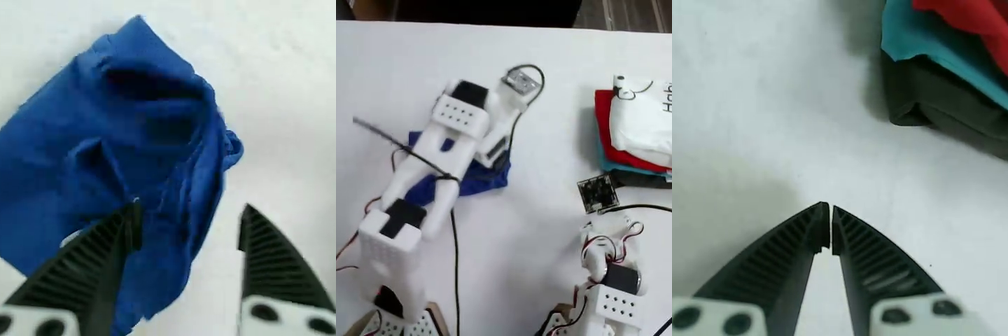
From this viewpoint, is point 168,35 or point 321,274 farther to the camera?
point 321,274

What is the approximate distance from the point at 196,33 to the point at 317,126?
0.088m

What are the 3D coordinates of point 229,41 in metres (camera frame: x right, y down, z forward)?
(0.033, -0.068, 0.171)

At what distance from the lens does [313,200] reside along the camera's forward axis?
20.4cm

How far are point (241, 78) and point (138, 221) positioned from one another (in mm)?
104

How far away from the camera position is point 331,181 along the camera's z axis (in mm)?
200

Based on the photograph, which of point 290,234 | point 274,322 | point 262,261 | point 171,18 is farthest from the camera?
point 290,234

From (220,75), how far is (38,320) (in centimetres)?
14.9

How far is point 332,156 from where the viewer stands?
0.195m

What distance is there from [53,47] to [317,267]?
21.9cm

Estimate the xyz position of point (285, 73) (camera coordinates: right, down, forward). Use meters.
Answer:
(0.064, -0.052, 0.177)

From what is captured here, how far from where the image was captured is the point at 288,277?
88 millimetres

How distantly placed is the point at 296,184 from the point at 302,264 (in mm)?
118

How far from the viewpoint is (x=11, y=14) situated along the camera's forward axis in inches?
6.47

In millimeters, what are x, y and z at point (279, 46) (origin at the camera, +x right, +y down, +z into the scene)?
(60, -65, 172)

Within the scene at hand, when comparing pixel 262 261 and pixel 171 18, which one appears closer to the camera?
pixel 262 261

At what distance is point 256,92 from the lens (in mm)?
181

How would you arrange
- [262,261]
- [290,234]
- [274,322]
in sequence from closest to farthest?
[274,322]
[262,261]
[290,234]

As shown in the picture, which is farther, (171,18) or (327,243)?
(327,243)

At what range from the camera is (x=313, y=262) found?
0.221 meters

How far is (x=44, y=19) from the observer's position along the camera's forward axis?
0.165 meters

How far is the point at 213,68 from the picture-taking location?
0.176 m

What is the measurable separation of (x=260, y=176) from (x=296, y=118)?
0.040 m
